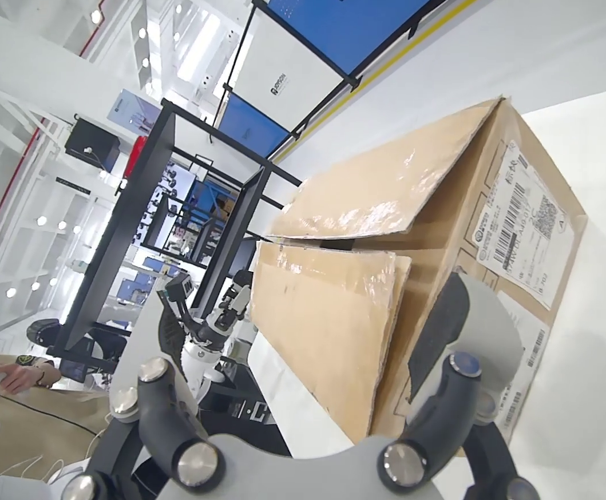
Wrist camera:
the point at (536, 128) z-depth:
12 inches
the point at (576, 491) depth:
6 inches
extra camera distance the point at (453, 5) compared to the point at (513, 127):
64 inches
